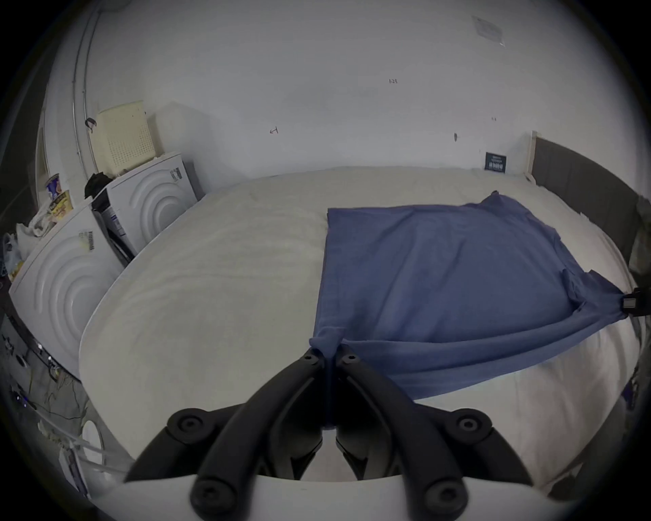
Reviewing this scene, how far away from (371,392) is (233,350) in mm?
224

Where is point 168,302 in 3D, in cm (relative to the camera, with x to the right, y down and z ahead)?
(-32.3, 8.5, 30.4)

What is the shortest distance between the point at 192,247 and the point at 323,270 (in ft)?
1.30

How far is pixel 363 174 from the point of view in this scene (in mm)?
746

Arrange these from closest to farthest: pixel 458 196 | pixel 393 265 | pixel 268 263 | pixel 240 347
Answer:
1. pixel 240 347
2. pixel 393 265
3. pixel 268 263
4. pixel 458 196

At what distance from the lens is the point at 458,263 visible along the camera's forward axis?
0.857ft

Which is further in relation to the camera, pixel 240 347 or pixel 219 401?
pixel 240 347

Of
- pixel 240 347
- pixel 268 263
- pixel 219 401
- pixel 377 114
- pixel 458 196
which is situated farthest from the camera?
pixel 377 114

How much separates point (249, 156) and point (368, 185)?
76.5 cm

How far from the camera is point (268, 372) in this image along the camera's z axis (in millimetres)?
198

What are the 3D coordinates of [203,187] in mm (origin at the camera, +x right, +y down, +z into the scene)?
(-851, -512, 1107)

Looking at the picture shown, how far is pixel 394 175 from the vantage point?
0.70 meters

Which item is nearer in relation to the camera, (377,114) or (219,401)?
(219,401)

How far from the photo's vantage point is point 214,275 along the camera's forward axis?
0.35 meters

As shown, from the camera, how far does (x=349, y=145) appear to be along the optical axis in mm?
877

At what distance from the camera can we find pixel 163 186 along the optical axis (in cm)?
74.1

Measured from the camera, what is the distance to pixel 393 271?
271 mm

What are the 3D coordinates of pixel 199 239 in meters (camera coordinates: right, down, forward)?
(-0.366, -0.062, 0.482)

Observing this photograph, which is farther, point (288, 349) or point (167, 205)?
point (167, 205)

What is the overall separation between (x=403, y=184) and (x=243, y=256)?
0.56 metres

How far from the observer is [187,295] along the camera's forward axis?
1.023 feet

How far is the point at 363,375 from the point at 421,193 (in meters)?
0.59

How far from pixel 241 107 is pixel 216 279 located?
1.01 metres
